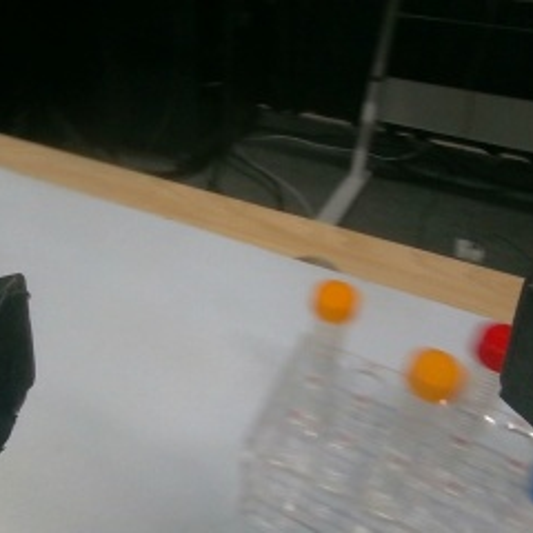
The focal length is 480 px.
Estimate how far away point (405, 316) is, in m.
0.39
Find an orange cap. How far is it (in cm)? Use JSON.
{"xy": [434, 374], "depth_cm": 19.0}
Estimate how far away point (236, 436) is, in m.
0.30
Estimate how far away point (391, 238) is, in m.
1.51
